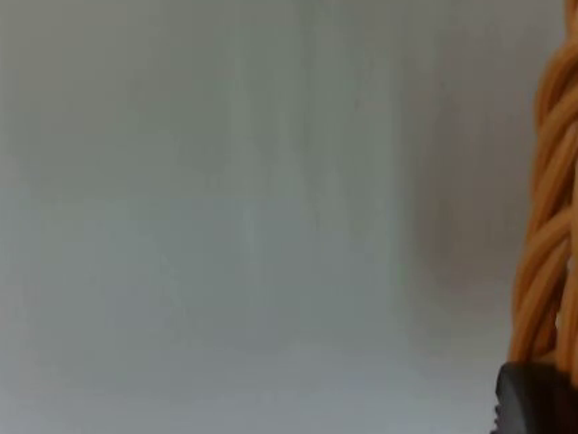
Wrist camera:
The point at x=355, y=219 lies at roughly 203 mm from the camera.
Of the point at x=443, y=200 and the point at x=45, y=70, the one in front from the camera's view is the point at x=45, y=70.
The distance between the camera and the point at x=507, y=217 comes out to 228 mm.
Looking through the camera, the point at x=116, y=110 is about 165 mm away.
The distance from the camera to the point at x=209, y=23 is 168 mm.
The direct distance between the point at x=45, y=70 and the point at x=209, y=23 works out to 35 mm.
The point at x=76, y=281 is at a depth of 172 mm.
